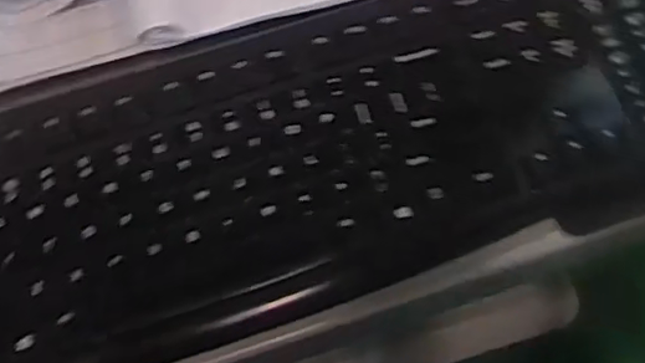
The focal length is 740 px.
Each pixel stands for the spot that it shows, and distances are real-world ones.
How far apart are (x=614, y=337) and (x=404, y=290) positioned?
112.6 centimetres

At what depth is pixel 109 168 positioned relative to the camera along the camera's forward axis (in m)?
0.384

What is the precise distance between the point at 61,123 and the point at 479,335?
1.020 meters

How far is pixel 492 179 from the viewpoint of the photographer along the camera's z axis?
36.6 cm

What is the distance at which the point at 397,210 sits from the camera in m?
0.361

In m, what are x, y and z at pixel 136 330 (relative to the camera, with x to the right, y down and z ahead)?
(-0.087, 0.069, 0.358)

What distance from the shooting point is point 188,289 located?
0.363m

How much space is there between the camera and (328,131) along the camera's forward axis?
1.244 feet

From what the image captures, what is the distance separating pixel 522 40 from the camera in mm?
389

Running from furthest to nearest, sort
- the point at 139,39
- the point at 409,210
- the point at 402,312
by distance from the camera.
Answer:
1. the point at 402,312
2. the point at 139,39
3. the point at 409,210

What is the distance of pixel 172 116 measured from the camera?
391 millimetres

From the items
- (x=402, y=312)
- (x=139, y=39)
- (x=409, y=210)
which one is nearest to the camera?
(x=409, y=210)

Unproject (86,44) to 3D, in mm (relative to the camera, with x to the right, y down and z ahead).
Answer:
(-128, -75, 411)

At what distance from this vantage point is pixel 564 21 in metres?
0.389

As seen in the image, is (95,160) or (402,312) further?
(402,312)

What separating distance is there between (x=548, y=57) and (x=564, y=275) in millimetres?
935

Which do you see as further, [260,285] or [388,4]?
[388,4]

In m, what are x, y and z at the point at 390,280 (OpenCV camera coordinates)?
(0.034, 0.048, 0.363)

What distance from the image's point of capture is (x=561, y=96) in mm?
374

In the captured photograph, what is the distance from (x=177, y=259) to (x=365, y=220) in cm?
9.3

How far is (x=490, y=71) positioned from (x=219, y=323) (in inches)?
7.37

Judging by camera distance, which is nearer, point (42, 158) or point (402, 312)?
point (42, 158)

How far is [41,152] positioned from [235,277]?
122mm
